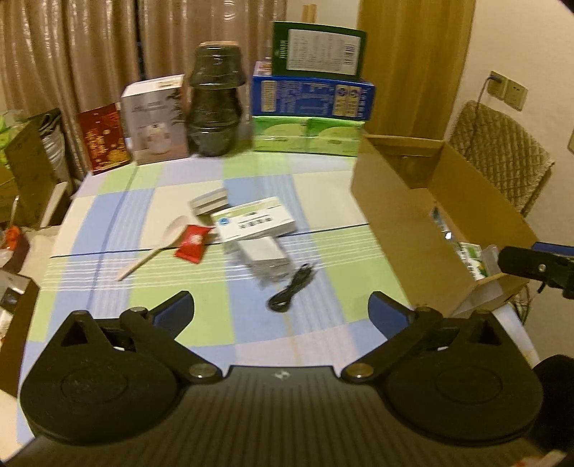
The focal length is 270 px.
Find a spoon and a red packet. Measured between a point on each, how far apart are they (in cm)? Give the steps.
Spoon: at (174, 231), depth ≈ 41.0 cm
Red packet: at (192, 248), depth ≈ 39.0 cm
Gap in the image plane ≈ 4.6 cm
Depth gap = 41.0 - 39.0 = 2.0 cm
Straight-line distance = √(gap in the image plane² + depth gap²) = √(4.6² + 2.0²) = 5.0 cm
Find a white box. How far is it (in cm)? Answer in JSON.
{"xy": [152, 114], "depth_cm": 49.4}
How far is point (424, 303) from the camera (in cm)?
31.3
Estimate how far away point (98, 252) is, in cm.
38.2
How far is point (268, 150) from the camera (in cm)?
62.2
